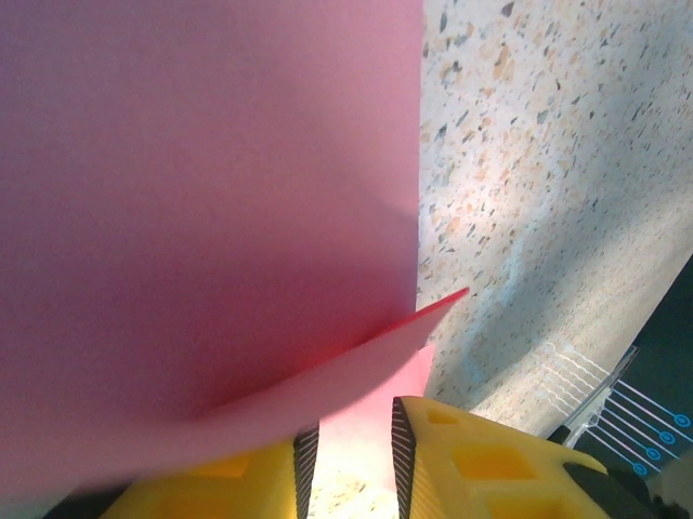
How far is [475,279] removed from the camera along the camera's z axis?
0.12m

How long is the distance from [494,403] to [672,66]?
154mm

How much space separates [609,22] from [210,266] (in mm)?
102

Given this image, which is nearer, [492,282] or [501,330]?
[492,282]

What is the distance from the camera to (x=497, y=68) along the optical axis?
0.08 m

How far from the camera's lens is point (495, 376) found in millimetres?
181

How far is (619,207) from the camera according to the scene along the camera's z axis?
0.17 m

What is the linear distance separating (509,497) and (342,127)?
0.183ft

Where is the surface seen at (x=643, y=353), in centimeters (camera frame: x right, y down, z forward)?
(40.5, 12.8, 56.9)

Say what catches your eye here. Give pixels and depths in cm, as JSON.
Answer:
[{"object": "pink paper", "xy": [206, 215], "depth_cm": 5.4}]

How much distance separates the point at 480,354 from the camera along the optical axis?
0.502 feet

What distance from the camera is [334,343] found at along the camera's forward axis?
85 millimetres

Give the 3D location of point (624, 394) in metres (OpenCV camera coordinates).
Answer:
(0.396, 0.193, 0.594)

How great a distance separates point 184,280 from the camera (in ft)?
0.18

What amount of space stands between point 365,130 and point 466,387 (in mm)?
129

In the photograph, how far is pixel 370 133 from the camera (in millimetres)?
65

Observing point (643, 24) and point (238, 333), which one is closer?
point (238, 333)

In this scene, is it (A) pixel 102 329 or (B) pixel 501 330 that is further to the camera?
(B) pixel 501 330
